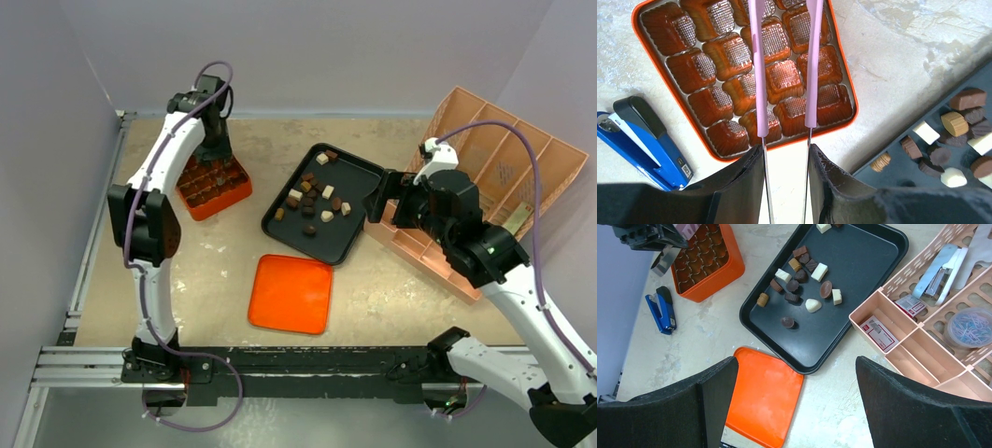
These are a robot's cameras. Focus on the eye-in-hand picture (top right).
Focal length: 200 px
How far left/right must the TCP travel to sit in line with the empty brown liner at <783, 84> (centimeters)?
Left by 0.9cm.
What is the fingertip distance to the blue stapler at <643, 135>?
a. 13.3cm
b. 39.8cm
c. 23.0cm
c.
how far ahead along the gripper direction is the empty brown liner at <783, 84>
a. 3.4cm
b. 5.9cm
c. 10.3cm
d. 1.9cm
c.
